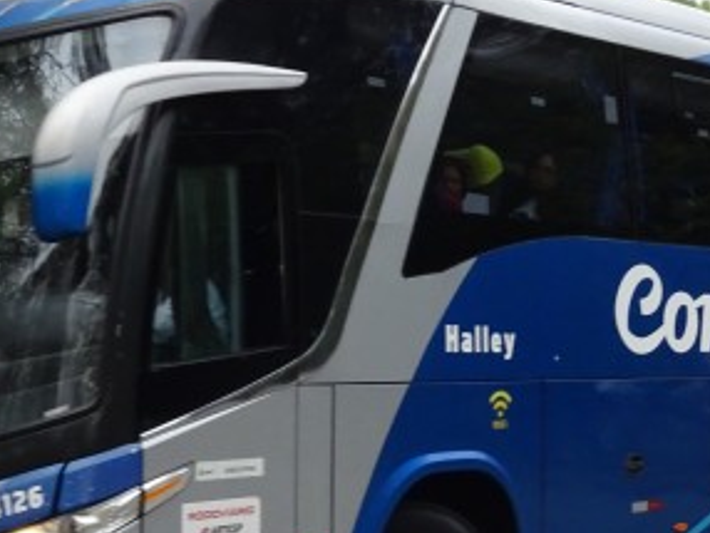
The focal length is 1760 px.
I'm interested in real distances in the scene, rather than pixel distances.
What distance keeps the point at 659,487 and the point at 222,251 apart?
3.37 meters

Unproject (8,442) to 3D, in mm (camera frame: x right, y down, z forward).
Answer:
(-1379, 703, 7039)

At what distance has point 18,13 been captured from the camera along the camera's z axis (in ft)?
26.5

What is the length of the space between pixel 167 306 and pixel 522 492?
7.97 ft

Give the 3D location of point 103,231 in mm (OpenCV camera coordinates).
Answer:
(-1023, -140, 7196)

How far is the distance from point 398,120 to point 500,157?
0.73 metres

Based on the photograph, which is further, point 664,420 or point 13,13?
point 664,420

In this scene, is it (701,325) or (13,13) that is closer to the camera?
(13,13)

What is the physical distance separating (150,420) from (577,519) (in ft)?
9.46

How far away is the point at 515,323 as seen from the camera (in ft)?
29.0

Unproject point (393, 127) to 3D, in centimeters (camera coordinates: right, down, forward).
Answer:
(18, -65, 829)

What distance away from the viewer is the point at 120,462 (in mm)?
7049

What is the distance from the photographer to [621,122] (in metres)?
9.67

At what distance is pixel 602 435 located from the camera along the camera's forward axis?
9.34 meters

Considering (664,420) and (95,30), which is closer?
(95,30)

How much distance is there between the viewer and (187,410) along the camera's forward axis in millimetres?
7306

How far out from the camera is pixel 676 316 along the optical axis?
9.87 m

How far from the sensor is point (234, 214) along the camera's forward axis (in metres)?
7.63

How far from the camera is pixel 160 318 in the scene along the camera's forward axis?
286 inches

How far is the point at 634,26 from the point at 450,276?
227cm

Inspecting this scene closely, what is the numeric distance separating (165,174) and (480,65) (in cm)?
212
